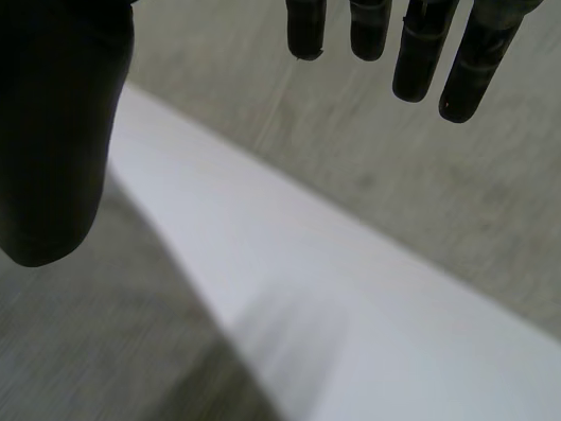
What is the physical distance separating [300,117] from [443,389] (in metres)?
0.478

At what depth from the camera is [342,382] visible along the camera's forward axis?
395mm

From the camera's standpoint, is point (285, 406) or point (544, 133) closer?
point (285, 406)

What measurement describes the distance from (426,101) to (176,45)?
0.467 metres

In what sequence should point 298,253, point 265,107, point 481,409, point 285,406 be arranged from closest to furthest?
point 285,406
point 481,409
point 298,253
point 265,107

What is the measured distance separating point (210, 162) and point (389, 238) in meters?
0.333

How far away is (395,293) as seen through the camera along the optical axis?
0.576 m

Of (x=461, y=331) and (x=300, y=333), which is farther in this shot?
(x=461, y=331)

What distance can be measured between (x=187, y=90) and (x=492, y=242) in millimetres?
608

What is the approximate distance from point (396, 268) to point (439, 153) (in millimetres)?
197

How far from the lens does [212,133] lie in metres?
0.802

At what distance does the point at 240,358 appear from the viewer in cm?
36.7

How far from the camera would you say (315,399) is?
14.45 inches

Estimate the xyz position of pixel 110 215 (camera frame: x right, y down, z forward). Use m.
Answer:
(-0.182, 0.006, 0.452)

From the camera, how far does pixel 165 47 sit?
79.1 cm

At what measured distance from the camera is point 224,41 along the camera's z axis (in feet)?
2.438

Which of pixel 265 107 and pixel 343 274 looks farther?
pixel 265 107

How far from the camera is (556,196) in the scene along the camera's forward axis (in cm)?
61.3

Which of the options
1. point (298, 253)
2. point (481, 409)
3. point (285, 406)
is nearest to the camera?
point (285, 406)

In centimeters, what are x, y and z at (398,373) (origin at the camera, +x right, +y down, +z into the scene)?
(12.3, 17.1, 43.5)

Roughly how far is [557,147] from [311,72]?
393mm

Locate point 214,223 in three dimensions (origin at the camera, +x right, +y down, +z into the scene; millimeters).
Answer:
(-84, 16, 536)

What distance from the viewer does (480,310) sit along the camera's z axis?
639 millimetres
